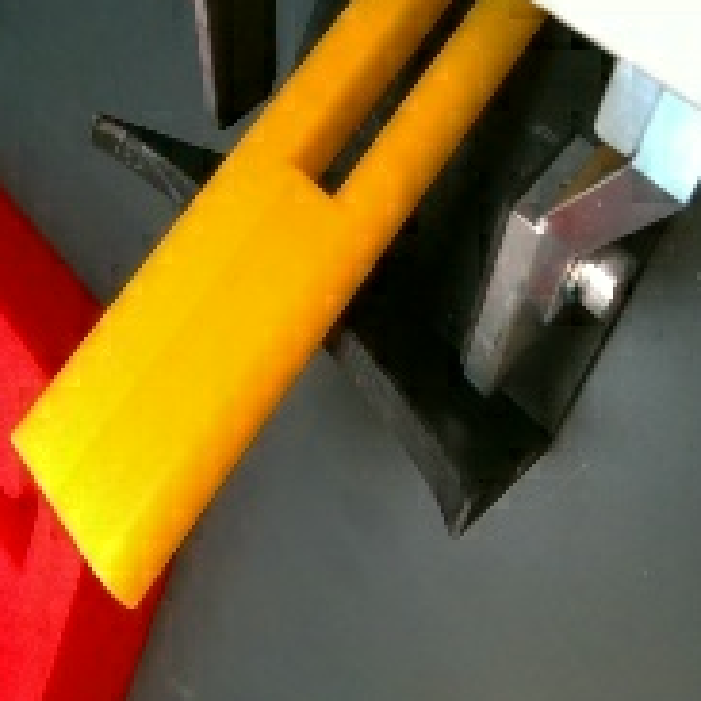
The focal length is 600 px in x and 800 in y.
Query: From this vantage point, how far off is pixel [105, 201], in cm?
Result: Approximately 26.2 centimetres
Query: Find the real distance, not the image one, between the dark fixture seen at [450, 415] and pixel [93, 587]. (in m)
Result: Approximately 0.147 metres
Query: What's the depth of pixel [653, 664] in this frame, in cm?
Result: Approximately 16.2 centimetres
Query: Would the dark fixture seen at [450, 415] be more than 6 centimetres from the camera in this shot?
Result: Yes
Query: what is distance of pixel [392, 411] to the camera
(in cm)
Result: Approximately 12.8 centimetres
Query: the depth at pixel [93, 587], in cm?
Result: Approximately 21.0 centimetres
